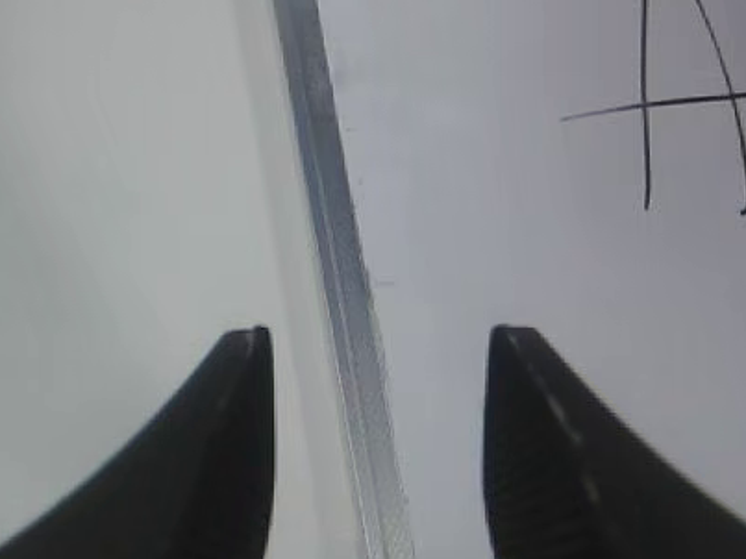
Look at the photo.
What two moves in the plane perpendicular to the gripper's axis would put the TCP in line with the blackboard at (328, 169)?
Left 1.9cm; down 7.0cm
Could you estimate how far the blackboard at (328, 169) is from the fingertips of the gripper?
Roughly 26.5cm
